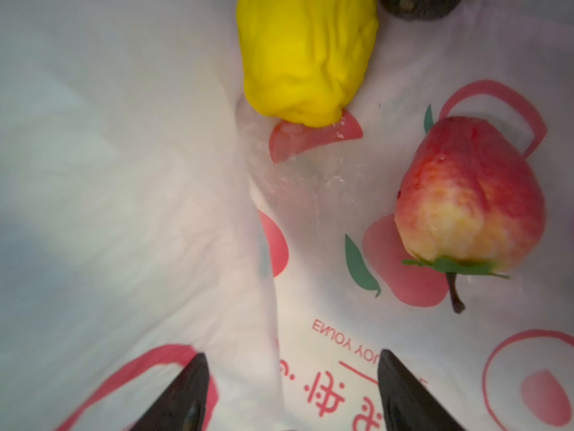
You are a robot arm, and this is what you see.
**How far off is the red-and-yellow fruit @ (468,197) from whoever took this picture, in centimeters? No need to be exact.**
I'd say 11 cm.

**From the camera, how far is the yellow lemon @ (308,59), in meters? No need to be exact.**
0.11 m.

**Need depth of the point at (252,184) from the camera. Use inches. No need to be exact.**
I'd estimate 7 in.

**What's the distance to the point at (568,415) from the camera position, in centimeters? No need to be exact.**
About 13 cm.

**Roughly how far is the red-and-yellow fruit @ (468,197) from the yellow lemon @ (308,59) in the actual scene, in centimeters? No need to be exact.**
Somewhere around 9 cm.

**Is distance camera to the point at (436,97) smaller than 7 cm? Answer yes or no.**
No.

